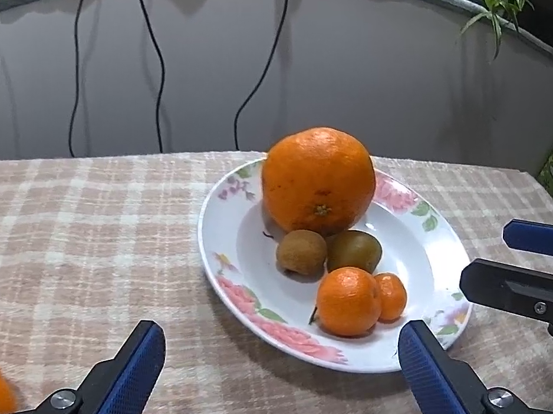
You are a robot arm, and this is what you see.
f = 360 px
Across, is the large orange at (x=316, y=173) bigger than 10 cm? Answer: Nope
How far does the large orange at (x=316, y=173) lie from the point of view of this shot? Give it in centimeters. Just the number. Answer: 20.6
